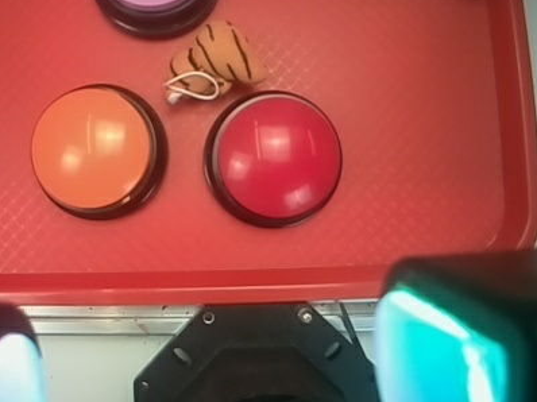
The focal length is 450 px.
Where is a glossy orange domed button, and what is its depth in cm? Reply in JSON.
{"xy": [93, 149], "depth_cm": 26.3}
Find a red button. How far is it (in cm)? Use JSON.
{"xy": [275, 154], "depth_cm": 26.3}
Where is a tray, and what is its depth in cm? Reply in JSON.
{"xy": [454, 204], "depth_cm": 29.7}
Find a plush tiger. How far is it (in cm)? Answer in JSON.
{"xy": [220, 58], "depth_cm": 25.6}
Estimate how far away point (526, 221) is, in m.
0.287
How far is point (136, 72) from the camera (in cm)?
29.8
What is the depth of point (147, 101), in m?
0.297
